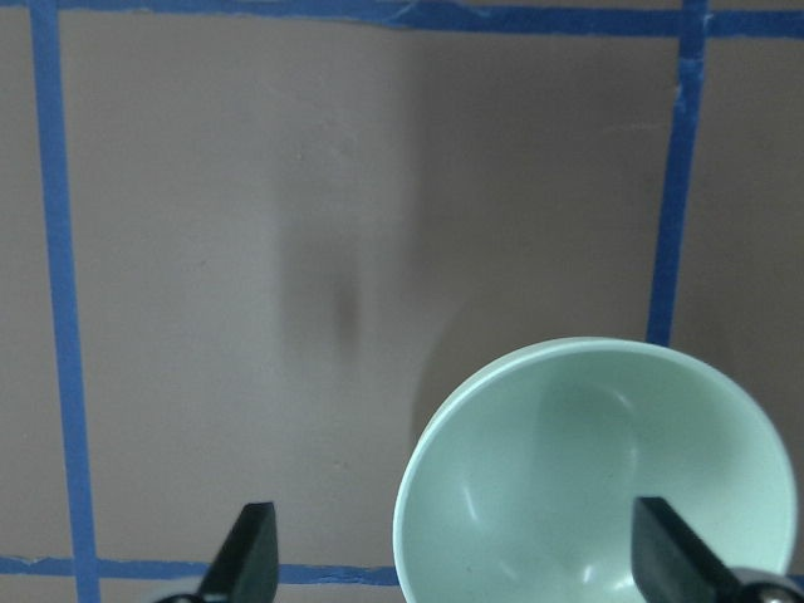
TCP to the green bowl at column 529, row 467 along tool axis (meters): 0.08
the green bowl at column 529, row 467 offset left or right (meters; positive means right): +0.04
